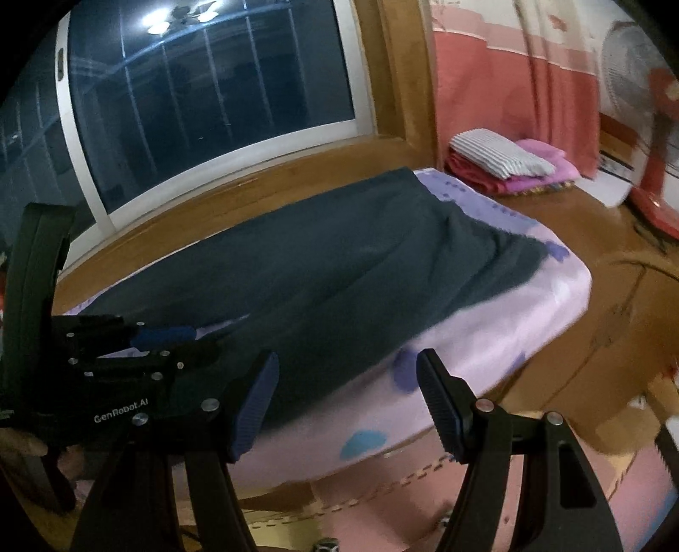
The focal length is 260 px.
- the spot at pixel 397,95 vs the spot at pixel 550,284, which is further away
- the spot at pixel 397,95
- Is the spot at pixel 207,209 nearer to the camera than the spot at pixel 310,382, or the other way round?
- the spot at pixel 310,382
- depth check: the spot at pixel 156,228 beyond the spot at pixel 433,369?
- yes
